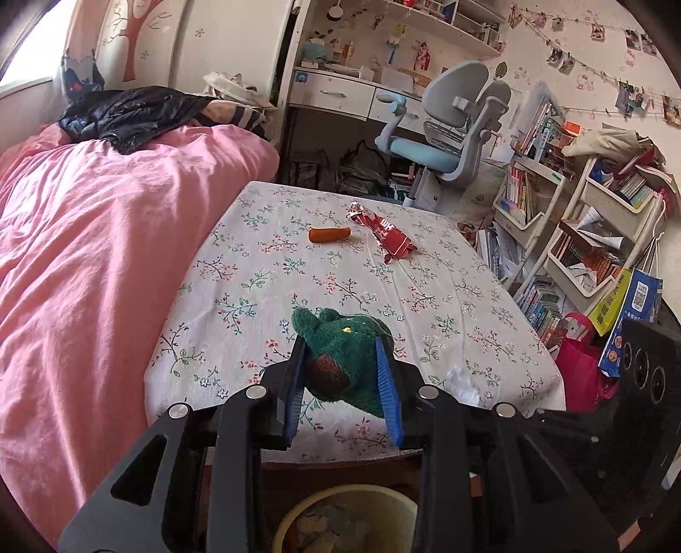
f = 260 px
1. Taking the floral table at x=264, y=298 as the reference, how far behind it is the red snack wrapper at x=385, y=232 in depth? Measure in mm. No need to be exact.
169mm
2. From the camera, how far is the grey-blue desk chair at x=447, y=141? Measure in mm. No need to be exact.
840mm
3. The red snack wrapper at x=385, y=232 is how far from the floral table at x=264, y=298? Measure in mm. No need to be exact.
255mm
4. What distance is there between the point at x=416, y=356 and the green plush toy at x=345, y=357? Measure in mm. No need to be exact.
181mm
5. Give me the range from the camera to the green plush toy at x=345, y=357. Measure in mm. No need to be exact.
107mm
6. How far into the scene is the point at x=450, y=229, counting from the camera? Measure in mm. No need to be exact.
573mm
